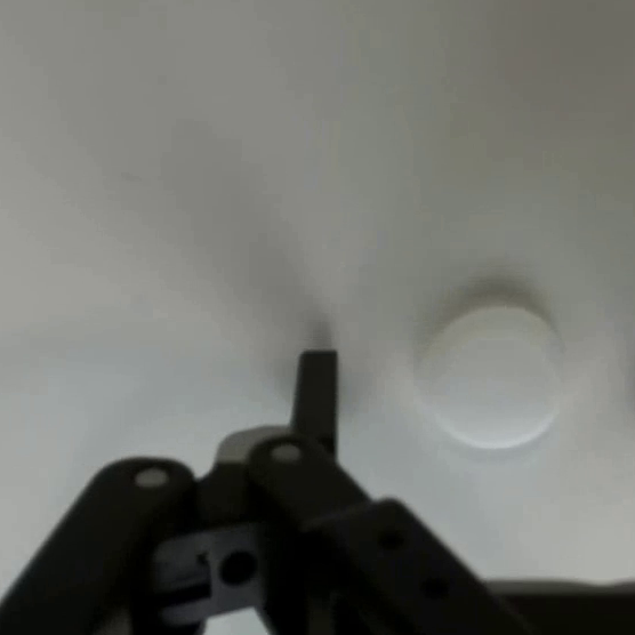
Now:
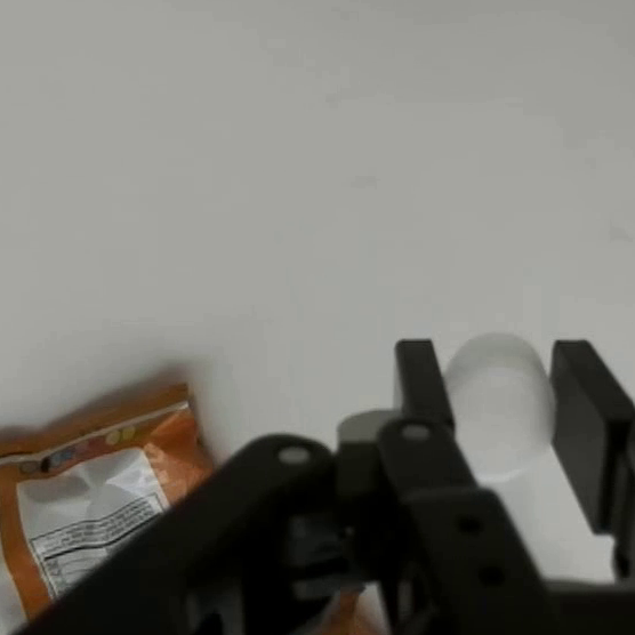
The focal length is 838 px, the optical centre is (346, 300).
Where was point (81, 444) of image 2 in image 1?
out of view
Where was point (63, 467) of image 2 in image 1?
out of view
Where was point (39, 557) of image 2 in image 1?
out of view
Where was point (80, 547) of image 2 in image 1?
out of view
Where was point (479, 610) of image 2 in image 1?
on the gripper
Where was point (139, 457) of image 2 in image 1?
out of view
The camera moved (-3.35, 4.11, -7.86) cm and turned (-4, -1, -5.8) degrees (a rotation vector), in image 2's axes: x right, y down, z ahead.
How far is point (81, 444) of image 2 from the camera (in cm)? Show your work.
In image 1: out of view, so can't triangulate
Depth ≈ 27.5 cm
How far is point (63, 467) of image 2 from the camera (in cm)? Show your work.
In image 1: out of view, so can't triangulate
Depth ≈ 27.5 cm
